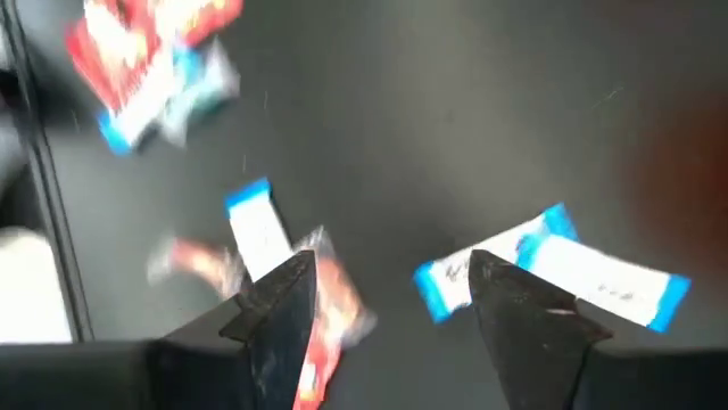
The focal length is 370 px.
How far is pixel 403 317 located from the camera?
0.242 metres

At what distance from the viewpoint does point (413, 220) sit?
9.61 inches

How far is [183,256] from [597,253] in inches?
10.89

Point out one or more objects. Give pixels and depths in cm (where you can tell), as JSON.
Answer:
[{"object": "red wrapper", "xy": [322, 359], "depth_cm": 24.4}, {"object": "blue-and-white bar", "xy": [555, 273]}]

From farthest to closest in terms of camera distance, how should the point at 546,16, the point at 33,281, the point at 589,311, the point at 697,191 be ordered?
the point at 33,281
the point at 546,16
the point at 697,191
the point at 589,311

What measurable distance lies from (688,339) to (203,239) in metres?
0.316

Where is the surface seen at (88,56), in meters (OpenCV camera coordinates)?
(-0.222, -0.118, 0.296)

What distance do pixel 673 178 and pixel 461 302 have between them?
144mm

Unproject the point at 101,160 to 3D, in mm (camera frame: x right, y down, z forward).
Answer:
(-214, -35, 300)

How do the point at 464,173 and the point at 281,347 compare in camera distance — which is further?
the point at 464,173

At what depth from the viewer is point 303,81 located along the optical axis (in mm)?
267

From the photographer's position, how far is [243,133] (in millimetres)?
274

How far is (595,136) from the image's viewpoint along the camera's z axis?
22.5cm

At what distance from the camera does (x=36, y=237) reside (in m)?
0.307

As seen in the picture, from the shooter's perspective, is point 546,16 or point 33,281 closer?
point 546,16

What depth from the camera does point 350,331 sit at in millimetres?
245

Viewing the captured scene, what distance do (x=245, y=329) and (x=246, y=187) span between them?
0.223 m

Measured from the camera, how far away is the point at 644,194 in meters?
0.217
